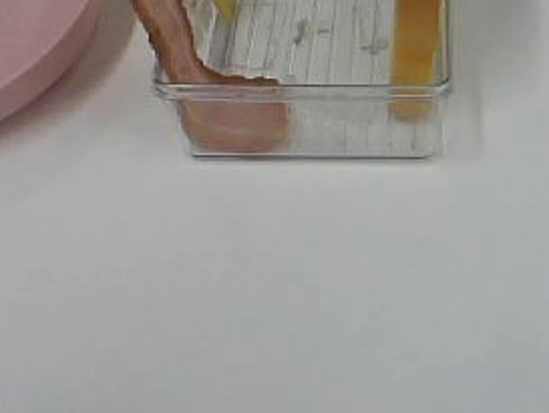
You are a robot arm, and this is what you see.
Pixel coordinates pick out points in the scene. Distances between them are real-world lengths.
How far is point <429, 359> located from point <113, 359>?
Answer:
12.6 cm
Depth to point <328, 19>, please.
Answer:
53.7 cm
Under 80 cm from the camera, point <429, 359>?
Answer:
Yes
